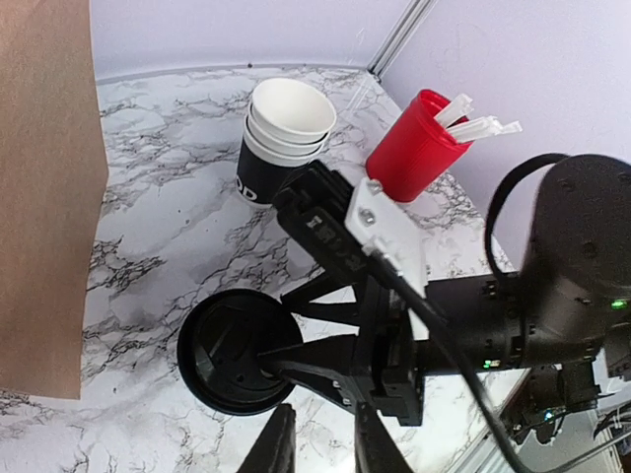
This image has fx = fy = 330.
sideways alignment to the takeout coffee at (237, 350)	left by 55 millimetres
forward reach from fingertips to the takeout coffee at (237, 350)	92 millimetres
